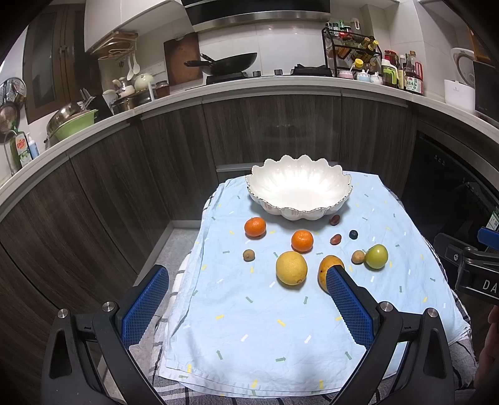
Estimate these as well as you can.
Assuming the axes x right, y down, z forward, what is the location of the wok in centimeters relative to the camera? Answer: [-5.5, -74.8, 75.5]
quick one: x, y, z of the yellow lemon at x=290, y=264 from the camera in centimeters? axes x right, y down, z forward. Answer: [6.9, 8.6, 29.8]
